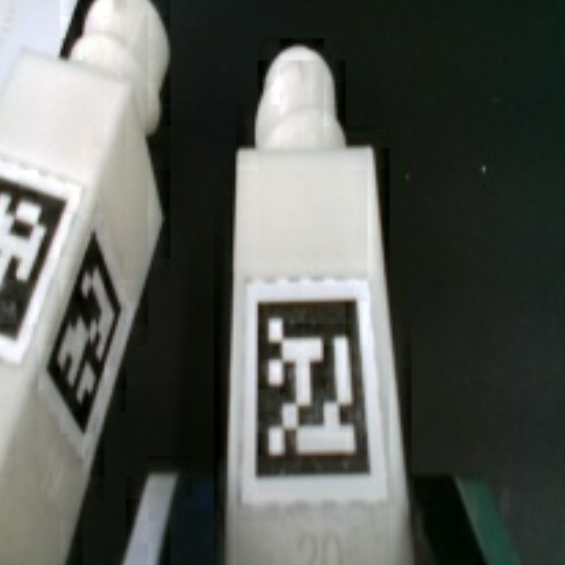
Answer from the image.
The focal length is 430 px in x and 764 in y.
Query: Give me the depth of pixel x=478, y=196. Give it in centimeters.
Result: About 12.9 centimeters
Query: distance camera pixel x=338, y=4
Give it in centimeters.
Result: About 15.6 centimeters
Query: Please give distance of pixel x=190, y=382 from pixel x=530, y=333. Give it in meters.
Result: About 0.090 meters
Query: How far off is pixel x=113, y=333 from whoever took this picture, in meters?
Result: About 0.108 meters
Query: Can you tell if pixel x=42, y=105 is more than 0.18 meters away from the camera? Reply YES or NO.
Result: NO
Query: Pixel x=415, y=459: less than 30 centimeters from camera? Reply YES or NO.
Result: YES
